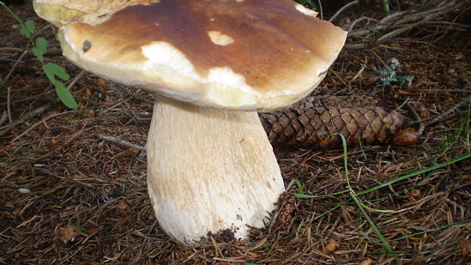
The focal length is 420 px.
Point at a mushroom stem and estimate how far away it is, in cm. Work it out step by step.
Pixel: (208, 171)
Edges: (155, 100), (253, 225)
Span in pixels = √((253 − 155)² + (225 − 100)²) = 159 px
Actual span ≈ 9.9 cm
Distance from the camera = focal length × actual span / span in pixels = 420 × 9.9 / 159 = 26.2 cm
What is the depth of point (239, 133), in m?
0.27
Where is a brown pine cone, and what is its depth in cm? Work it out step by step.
Pixel: (332, 123)
Edges: (265, 129), (402, 123)
Span in pixels = √((402 − 265)² + (129 − 123)²) = 137 px
Actual span ≈ 10.6 cm
Distance from the camera = focal length × actual span / span in pixels = 420 × 10.6 / 137 = 32.5 cm
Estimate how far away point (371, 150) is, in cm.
32.3
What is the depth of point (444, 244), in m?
0.23
